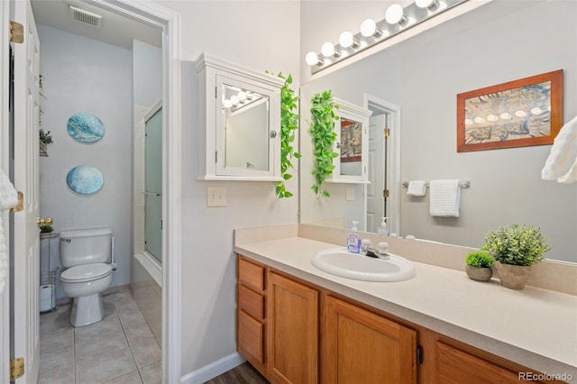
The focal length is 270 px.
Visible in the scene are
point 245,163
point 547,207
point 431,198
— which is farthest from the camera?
point 245,163

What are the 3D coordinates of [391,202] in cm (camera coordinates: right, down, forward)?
(58, 6, 153)

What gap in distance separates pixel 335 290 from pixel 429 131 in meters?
0.92

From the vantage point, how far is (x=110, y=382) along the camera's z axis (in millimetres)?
1643

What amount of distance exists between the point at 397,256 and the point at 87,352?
7.23 feet

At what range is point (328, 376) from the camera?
1159 millimetres

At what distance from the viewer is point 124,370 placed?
68.7 inches

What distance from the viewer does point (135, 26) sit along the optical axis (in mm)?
2643

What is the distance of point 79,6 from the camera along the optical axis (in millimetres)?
2348

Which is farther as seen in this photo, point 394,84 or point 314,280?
point 394,84

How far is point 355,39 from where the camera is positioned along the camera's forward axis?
1.66 m

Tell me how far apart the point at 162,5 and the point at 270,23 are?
73cm

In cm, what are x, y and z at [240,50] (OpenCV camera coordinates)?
(-31, -91, 176)

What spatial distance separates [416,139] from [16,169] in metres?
1.89

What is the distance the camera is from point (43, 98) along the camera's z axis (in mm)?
2650

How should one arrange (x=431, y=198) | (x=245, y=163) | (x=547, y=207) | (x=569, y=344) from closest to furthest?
(x=569, y=344)
(x=547, y=207)
(x=431, y=198)
(x=245, y=163)

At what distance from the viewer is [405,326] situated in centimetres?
88

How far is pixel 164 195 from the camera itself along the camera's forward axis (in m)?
1.54

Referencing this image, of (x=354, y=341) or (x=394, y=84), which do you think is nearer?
(x=354, y=341)

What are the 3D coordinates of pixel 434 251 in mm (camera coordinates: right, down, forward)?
(700, 284, 1311)

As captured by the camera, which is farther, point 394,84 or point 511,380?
point 394,84

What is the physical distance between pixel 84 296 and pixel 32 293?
1006 millimetres

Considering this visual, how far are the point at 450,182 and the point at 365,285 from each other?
2.18ft
